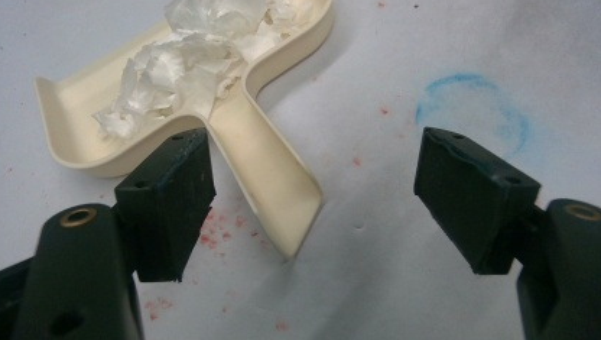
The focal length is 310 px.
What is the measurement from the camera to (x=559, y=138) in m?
0.128

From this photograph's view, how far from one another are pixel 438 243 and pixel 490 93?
7.5cm

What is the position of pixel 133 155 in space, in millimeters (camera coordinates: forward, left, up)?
(156, 83, 7)

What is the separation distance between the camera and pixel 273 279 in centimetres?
12.9

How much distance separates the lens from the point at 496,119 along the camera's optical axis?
0.137m

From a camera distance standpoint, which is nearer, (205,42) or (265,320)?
(265,320)

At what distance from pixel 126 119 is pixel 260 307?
0.122 meters

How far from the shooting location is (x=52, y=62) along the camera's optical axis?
0.727 feet

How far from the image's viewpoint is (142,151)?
0.157 metres

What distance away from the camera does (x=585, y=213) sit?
70mm

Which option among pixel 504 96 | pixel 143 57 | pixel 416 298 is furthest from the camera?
pixel 143 57

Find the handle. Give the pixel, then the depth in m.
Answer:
(267, 175), 0.149 m

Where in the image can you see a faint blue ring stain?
(473, 110)

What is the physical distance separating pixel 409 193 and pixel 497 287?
46 millimetres

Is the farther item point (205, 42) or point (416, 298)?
point (205, 42)

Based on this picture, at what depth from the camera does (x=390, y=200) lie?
0.435 ft

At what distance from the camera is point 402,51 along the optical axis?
162mm

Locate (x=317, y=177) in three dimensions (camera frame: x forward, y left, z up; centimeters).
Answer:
(14.4, -0.8, -0.3)

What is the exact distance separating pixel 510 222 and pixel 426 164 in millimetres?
32
